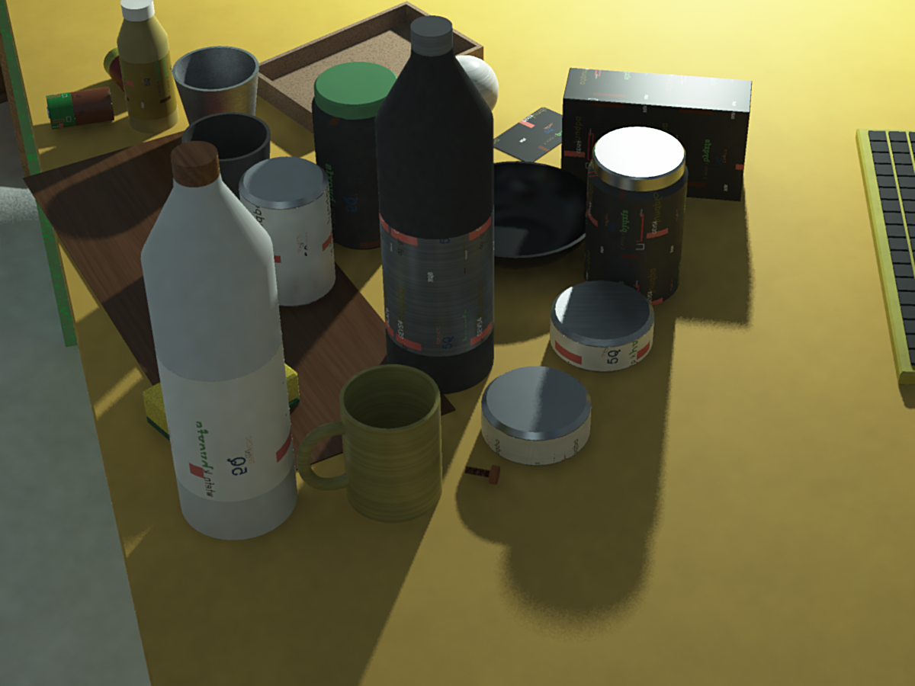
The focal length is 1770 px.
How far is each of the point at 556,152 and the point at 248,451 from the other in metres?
0.56

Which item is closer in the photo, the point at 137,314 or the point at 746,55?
the point at 137,314

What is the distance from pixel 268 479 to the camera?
1.28 m

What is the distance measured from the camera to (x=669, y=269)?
4.869ft

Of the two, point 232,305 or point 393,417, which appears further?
point 393,417

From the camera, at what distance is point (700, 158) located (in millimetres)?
1599

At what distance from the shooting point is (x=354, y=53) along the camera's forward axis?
1.83 m

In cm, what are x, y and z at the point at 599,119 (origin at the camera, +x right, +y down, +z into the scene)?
(12.8, -20.1, 159.0)

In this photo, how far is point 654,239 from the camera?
4.767 feet

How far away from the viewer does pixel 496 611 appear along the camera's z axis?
49.12 inches

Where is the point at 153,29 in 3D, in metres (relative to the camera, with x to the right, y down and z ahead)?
(-0.286, -0.295, 1.666)

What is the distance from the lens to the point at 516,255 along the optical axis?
150.4 cm

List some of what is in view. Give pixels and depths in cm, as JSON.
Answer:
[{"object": "bolt", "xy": [486, 472], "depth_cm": 134.2}, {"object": "cup", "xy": [216, 81], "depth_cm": 171.1}]

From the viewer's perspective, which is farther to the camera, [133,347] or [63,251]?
[63,251]

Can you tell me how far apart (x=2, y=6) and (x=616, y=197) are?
989mm

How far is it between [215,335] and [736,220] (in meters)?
0.60

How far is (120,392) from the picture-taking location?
143.3 cm

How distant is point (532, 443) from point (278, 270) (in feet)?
0.94
